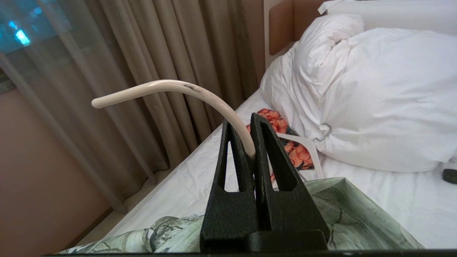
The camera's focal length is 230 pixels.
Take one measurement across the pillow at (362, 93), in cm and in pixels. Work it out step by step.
Physical size ≈ 58.9 cm
Endpoints: (348, 163), (377, 28)
Apparent size = √((377 - 348)² + (163 - 28)²) = 138 px
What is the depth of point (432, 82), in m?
0.792
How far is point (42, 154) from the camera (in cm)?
131.4
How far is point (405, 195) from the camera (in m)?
0.810
